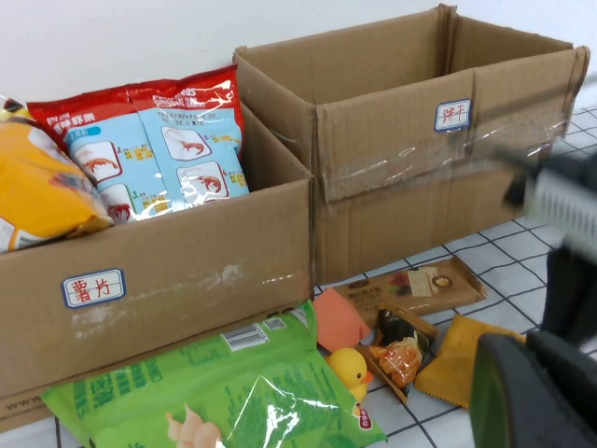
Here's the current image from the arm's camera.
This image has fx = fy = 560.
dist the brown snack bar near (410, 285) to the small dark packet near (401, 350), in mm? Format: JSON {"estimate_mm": 89}
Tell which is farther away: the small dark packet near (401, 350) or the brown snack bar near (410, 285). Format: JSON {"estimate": "brown snack bar"}
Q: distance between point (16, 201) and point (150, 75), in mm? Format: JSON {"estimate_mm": 257}
